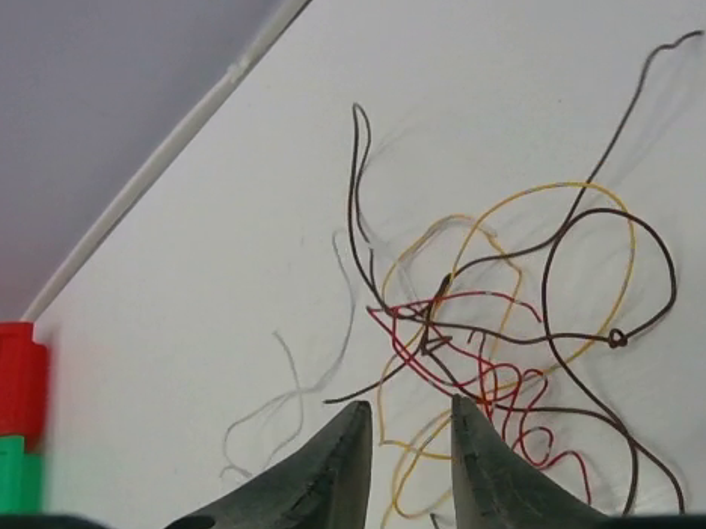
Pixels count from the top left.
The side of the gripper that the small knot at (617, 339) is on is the right.
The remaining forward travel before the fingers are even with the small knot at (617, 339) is eight centimetres.
